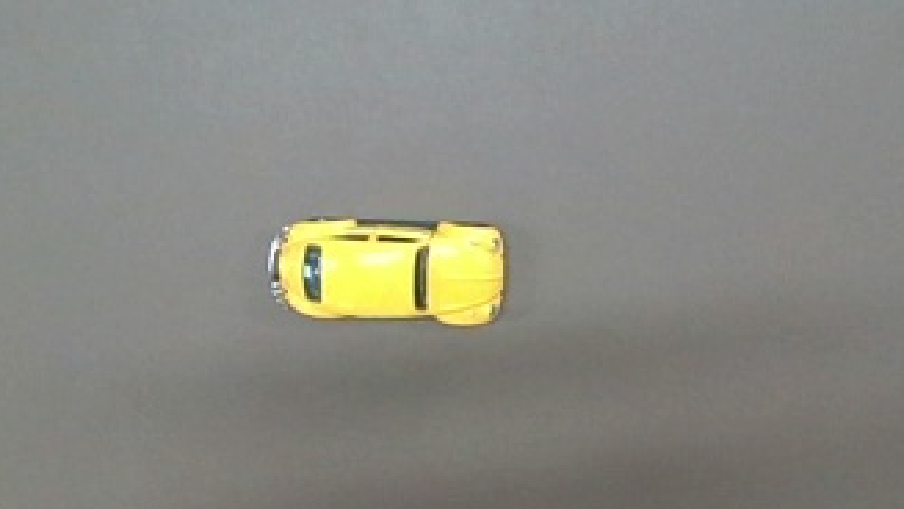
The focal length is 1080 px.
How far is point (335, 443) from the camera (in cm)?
53.4
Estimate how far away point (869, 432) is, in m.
0.529
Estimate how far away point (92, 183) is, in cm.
50.7
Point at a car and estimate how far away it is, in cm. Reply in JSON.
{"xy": [338, 269], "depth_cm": 48.2}
